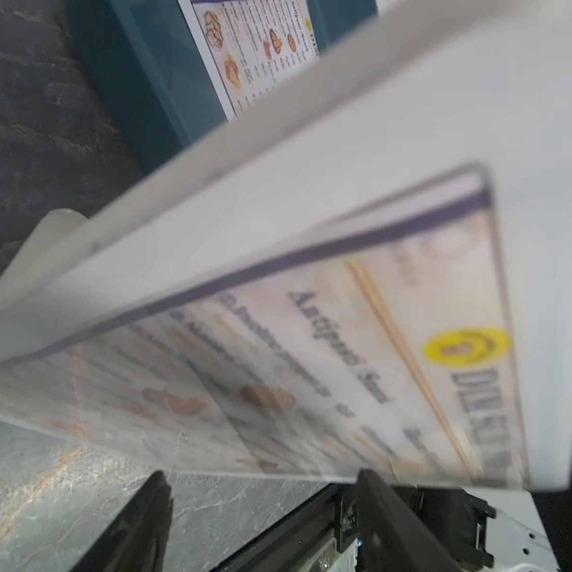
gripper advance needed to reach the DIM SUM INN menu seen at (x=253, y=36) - 31 cm
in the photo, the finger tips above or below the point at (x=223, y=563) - Above
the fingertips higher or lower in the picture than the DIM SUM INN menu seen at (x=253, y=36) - Lower
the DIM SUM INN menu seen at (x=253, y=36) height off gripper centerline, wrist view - Up 15 cm
